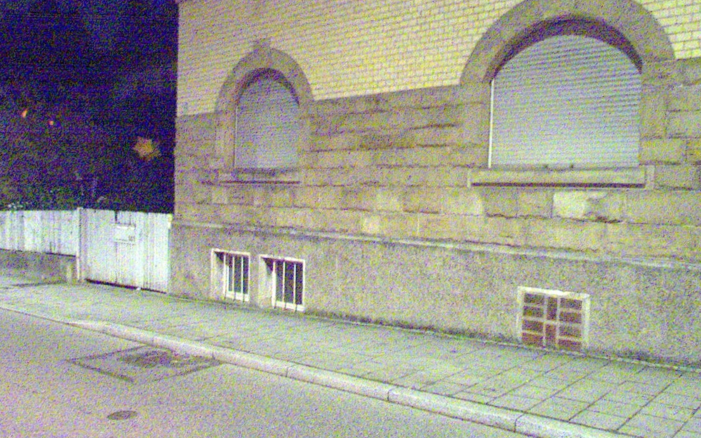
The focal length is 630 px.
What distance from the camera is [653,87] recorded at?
5.73m

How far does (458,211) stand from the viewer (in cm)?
716

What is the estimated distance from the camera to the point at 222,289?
33.9ft

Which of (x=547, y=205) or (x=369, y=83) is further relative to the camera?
(x=369, y=83)

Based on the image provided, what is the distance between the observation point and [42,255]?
1450cm

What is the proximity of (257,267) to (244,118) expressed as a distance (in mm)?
2371

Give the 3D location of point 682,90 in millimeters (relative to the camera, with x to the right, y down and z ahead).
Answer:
(2959, -1109, 5591)

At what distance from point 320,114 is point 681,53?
454cm

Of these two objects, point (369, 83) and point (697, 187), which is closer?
point (697, 187)

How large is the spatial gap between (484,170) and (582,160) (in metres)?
1.01

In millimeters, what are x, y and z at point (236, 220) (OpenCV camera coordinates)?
(-1761, 20, 9815)

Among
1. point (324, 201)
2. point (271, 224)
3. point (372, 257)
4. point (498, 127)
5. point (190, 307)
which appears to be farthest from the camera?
point (190, 307)

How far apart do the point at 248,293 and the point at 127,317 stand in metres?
1.86

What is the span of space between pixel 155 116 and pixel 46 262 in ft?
35.7

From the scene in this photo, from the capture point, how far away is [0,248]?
16.2 metres

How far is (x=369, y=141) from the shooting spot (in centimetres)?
797

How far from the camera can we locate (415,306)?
7.51 meters

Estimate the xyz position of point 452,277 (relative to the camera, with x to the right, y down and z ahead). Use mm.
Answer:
(1146, 641, 7137)

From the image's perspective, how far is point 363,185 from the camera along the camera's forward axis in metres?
8.14

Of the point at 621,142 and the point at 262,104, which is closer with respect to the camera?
the point at 621,142

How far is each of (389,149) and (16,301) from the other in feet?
24.7

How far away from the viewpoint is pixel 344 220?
27.3ft

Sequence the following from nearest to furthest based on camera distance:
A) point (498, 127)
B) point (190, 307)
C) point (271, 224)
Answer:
point (498, 127) < point (271, 224) < point (190, 307)
